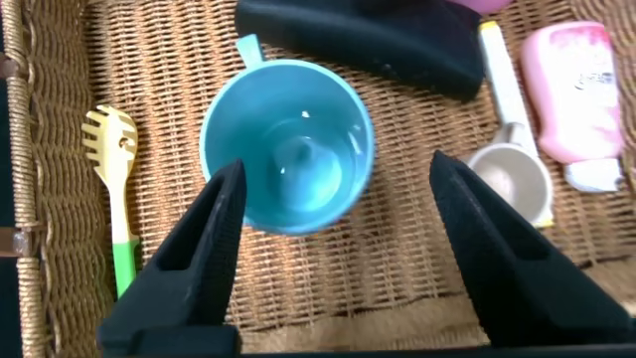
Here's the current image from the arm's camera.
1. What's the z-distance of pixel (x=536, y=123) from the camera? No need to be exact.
From the lens, pixel (x=536, y=123) is about 0.23 meters away.
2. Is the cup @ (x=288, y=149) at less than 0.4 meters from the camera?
yes
